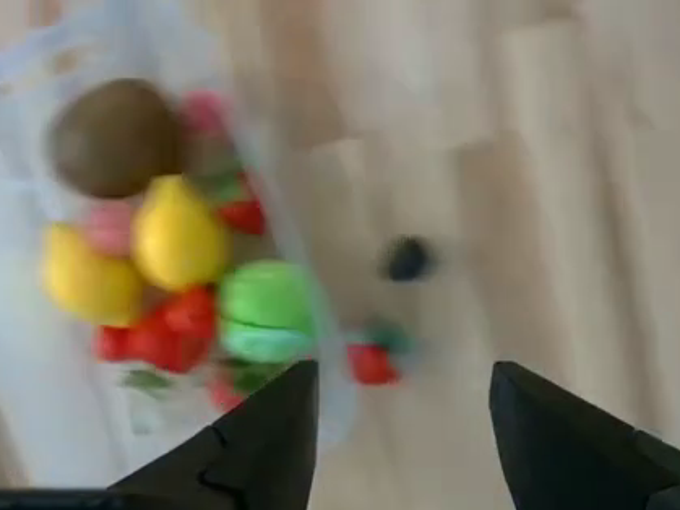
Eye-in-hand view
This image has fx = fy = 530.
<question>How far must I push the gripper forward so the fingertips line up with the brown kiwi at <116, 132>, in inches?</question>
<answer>Roughly 6 inches.</answer>
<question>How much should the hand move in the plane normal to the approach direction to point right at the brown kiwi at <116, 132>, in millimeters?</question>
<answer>You'd move 127 millimeters left and 45 millimeters up.</answer>
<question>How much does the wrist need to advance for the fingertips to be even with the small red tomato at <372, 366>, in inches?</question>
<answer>Around 6 inches to go.</answer>
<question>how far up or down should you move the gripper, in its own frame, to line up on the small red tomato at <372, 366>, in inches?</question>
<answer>It's 3 inches down.</answer>
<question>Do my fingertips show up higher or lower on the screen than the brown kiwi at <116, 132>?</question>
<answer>The fingertips are lower in the camera image.</answer>
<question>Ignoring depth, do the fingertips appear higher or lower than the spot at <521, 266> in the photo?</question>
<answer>The fingertips are lower in the photo.</answer>
